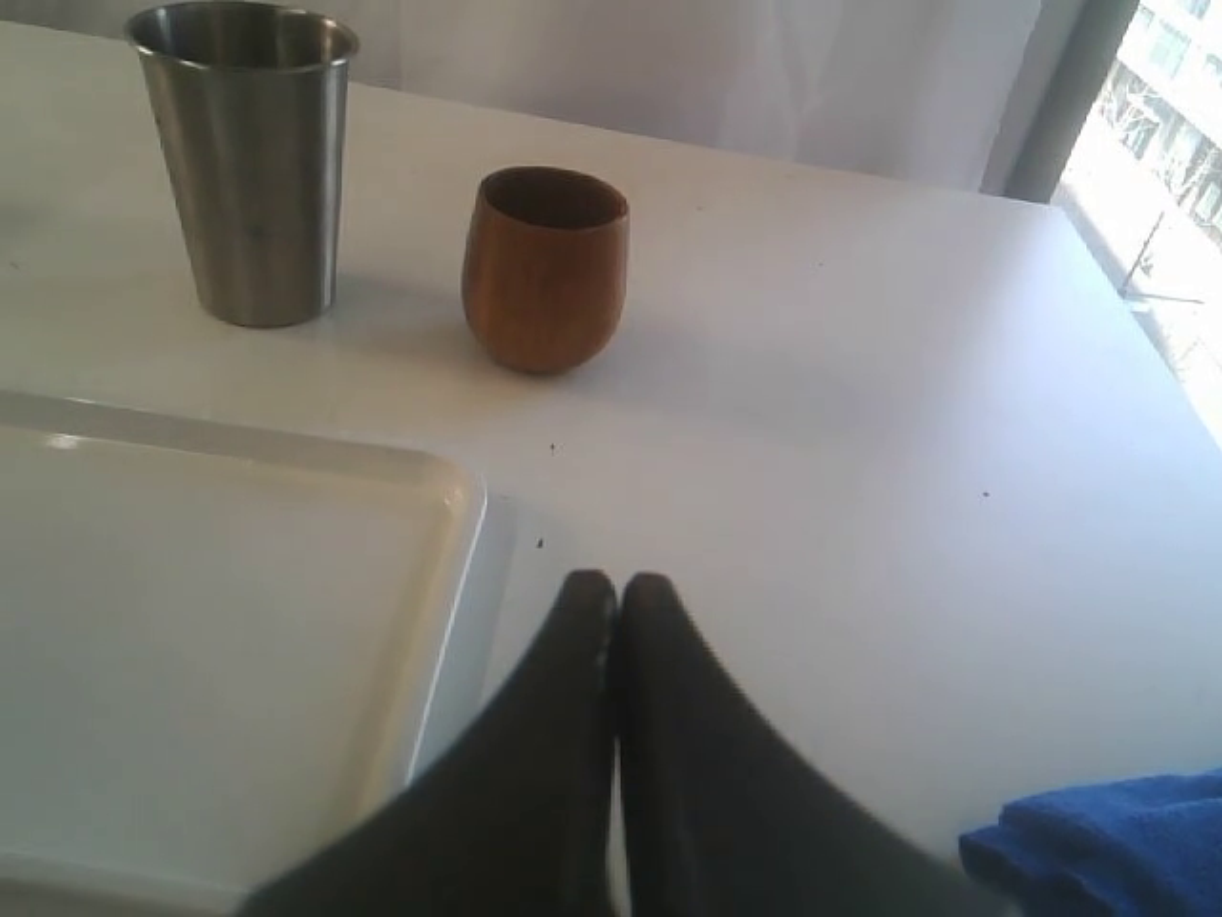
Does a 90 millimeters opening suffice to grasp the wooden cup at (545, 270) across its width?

yep

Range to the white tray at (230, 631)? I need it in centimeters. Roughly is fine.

roughly 30 centimeters

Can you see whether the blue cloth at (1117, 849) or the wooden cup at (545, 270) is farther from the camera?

the wooden cup

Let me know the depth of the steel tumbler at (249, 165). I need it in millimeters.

roughly 382 millimeters

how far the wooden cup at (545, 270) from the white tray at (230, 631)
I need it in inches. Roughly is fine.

roughly 7 inches

